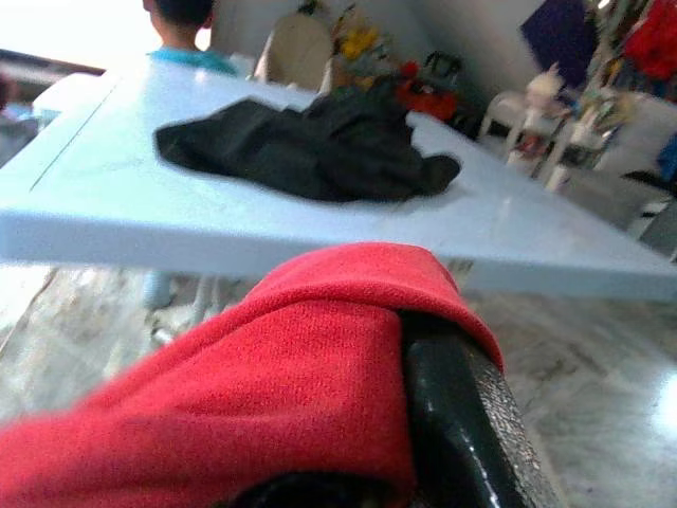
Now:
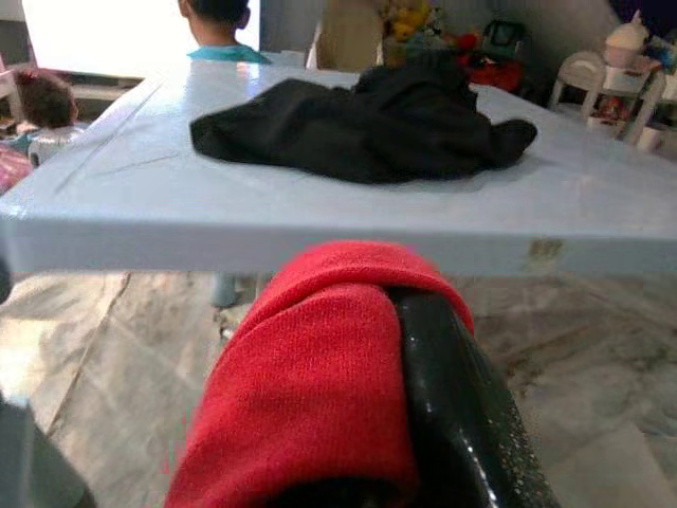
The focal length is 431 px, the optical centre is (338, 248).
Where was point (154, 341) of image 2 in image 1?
[80, 340]
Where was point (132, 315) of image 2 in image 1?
[57, 312]
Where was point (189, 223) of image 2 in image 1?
[160, 226]
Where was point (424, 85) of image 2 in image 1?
[368, 118]
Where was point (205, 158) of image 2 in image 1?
[169, 165]
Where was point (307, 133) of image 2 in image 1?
[264, 153]
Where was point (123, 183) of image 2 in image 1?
[95, 185]
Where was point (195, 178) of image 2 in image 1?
[161, 185]
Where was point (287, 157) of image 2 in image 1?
[245, 172]
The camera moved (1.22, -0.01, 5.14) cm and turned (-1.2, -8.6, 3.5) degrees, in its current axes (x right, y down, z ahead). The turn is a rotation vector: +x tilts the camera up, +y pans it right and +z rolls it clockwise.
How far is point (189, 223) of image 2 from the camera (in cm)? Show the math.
Same point in image 1: (160, 226)
Lens distortion: small
Corrected for the turn = (160, 226) rotated by (1.2, 8.6, -3.5) degrees = (230, 227)
Parallax in x = 230 − 189 = 41 px
Pixels from centre = 230 − 338 = -108 px
Depth = (focal length × move right − pixels from centre × move ahead) / parallax = (431 × 1.22 − (-108) × 5.14) / 41 = (525.82 − (-555.12)) / 41 = 1080.94 / 41 = 26.4 cm
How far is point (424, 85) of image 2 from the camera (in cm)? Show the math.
Same point in image 1: (368, 118)
Lens distortion: small
Corrected for the turn = (368, 118) rotated by (1.2, 8.6, -3.5) degrees = (426, 102)
Parallax in y = 102 − 85 = 17 px
Pixels from centre = 102 − 248 = -146 px
Depth = (focal length × move down − pixels from centre × move ahead) / parallax = (431 × (-0.01) − (-146) × 5.14) / 17 = (-4.31 − (-750.44)) / 17 = 746.13 / 17 = 43.9 cm
